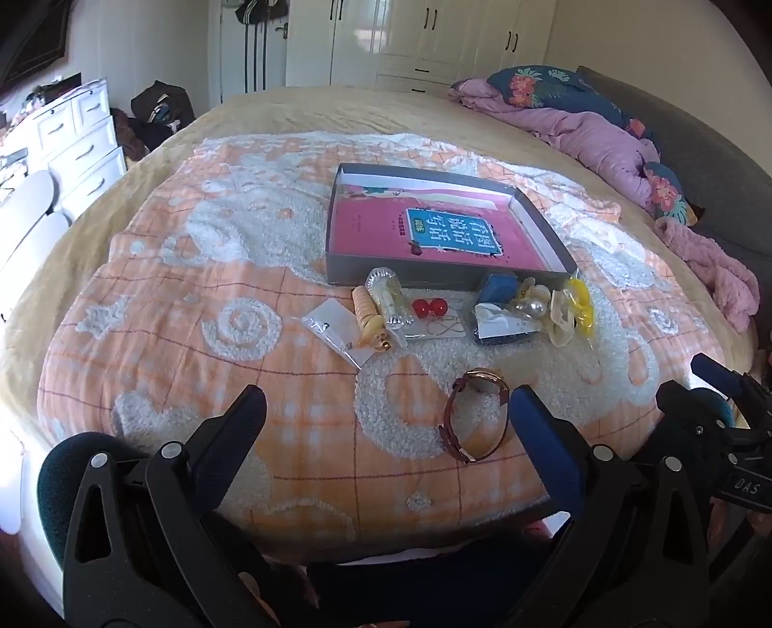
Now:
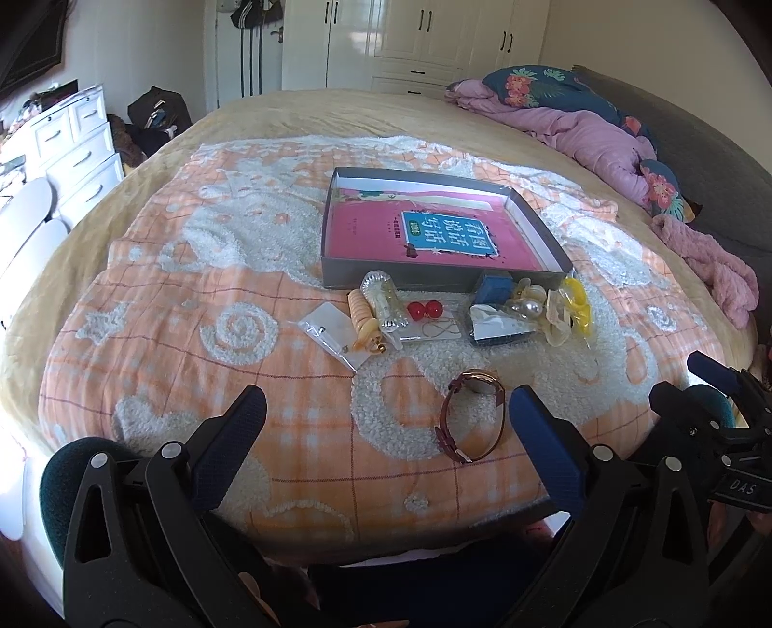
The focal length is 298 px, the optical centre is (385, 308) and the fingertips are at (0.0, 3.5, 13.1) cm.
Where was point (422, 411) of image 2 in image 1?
[426, 409]
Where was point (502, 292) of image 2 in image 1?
[506, 292]
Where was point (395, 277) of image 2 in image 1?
[400, 274]
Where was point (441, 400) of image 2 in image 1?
[445, 398]
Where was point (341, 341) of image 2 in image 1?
[345, 338]
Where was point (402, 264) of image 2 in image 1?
[407, 262]
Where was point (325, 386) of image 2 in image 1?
[329, 383]
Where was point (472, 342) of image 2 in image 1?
[476, 340]
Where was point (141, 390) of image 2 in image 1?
[141, 385]
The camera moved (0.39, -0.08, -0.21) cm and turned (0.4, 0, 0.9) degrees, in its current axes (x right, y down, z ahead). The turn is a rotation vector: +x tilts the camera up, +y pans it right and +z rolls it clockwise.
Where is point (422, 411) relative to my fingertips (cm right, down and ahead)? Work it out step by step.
Same point in image 1: (426, 409)
Lens distortion: small
Without the rotation = (426, 409) rotated by (-0.4, 0, -0.9) degrees = (428, 411)
Disparity in x = 428 - 422 = 6 px, too small to triangulate
Depth by eye: about 21.9 cm
Right of the camera: about 2.9 cm
Down from the camera: about 7.9 cm
Offset = (right, down, depth) - fingertips = (2.9, 7.9, 21.9) - (0.0, 3.5, 13.1) = (2.9, 4.4, 8.8) cm
Would the fingertips close on that exact spot? no
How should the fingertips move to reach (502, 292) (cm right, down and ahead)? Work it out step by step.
Same point in image 1: (506, 292)
Lens distortion: small
Without the rotation = (506, 292) rotated by (-0.4, 0, -0.9) degrees = (506, 292)
Disparity in x = 506 - 502 = 4 px, too small to triangulate
Depth by eye: about 27.9 cm
Right of the camera: about 11.5 cm
Down from the camera: about -1.6 cm
Offset = (right, down, depth) - fingertips = (11.5, -1.6, 27.9) - (0.0, 3.5, 13.1) = (11.5, -5.1, 14.8) cm
Would the fingertips close on that exact spot? no
